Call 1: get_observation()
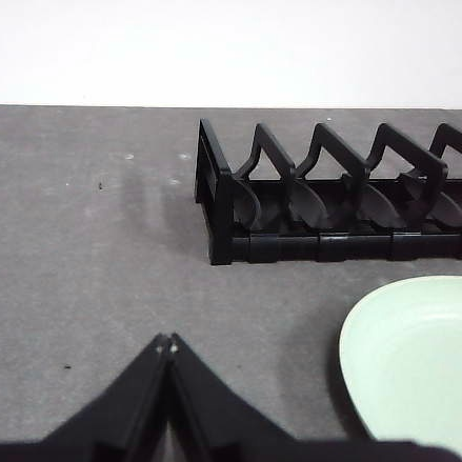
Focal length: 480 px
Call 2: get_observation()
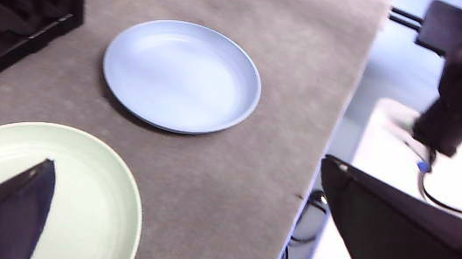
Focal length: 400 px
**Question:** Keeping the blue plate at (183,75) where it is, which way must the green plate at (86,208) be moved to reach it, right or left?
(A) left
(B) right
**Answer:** B

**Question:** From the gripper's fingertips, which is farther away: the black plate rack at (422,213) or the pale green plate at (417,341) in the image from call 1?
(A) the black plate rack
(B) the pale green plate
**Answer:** A

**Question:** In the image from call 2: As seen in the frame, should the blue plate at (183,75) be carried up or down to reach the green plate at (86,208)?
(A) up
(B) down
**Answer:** B

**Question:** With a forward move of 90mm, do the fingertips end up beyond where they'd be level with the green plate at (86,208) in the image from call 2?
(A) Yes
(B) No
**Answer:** B

